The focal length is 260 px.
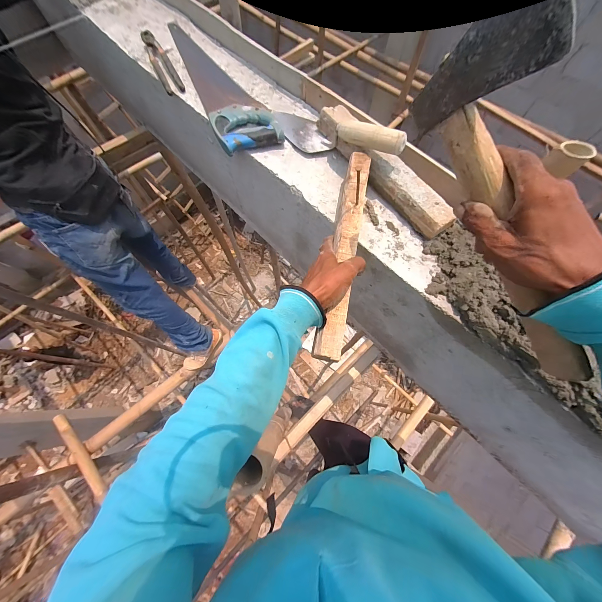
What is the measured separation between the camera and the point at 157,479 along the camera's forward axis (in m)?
0.23

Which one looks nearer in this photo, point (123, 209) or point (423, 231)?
point (423, 231)

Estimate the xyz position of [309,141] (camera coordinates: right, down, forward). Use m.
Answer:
(0.017, -0.327, 0.530)

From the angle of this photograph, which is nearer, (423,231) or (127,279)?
(423,231)

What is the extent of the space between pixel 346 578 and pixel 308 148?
0.61m

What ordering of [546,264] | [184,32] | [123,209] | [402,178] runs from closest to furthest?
1. [546,264]
2. [402,178]
3. [184,32]
4. [123,209]

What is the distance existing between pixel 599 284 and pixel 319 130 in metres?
0.52

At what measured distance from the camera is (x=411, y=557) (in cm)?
21.1

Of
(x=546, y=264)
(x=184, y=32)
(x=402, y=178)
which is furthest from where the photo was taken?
(x=184, y=32)

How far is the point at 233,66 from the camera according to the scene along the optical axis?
61.4 centimetres

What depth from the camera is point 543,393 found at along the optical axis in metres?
0.38

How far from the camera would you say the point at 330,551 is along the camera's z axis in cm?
22.4

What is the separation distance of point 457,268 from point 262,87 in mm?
586

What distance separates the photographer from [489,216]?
23.1 cm

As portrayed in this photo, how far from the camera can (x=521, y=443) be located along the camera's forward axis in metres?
0.51

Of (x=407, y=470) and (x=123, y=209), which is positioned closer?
(x=407, y=470)

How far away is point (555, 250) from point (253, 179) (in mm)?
564

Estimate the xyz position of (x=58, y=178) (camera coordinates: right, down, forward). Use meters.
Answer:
(-0.662, -0.334, 0.703)

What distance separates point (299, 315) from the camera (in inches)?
12.59

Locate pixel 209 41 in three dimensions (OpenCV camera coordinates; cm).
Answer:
(-22.9, -65.1, 64.6)

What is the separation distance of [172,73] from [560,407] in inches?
38.08

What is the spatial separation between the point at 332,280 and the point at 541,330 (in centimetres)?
22.8

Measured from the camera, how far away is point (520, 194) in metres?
0.21
